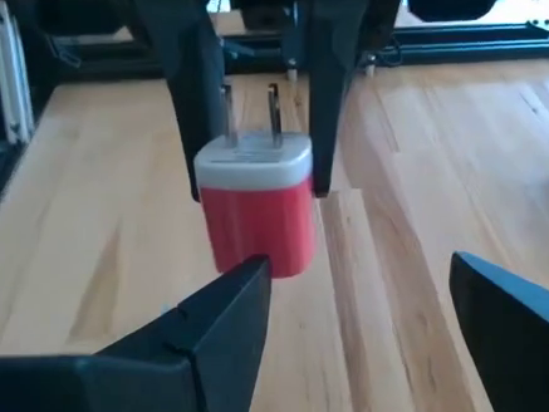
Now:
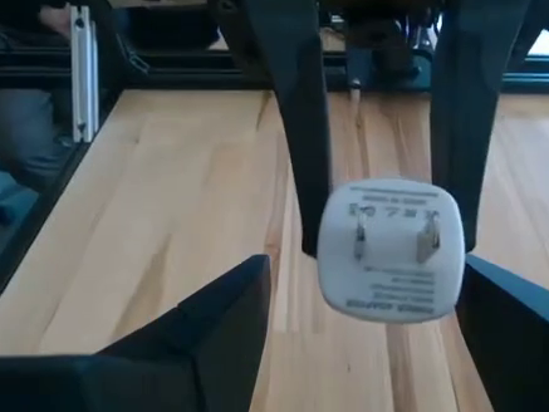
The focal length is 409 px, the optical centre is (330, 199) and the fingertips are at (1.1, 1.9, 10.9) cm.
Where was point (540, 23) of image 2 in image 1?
[390, 9]
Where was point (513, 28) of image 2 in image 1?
[357, 15]
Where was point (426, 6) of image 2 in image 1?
out of view
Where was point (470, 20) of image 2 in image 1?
[323, 8]
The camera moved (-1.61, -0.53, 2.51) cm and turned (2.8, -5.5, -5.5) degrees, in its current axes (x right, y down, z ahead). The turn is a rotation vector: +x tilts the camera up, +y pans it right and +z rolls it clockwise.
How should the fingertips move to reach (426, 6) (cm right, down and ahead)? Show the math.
Same point in image 1: out of view, so can't triangulate
Estimated depth ~ 13.3 cm
Right of the camera = (x - centre x) * depth / focal length = (426 - 330) * 13.3 / 409 = 3.1 cm
Down from the camera = (y - centre y) * depth / focal length = (6 - 199) * 13.3 / 409 = -6.3 cm
Offset = (right, down, depth) - fingertips = (3.1, -6.3, 13.3) - (1.1, 1.9, 10.9) = (2.0, -8.2, 2.4) cm
Would the fingertips close on that exact spot? no
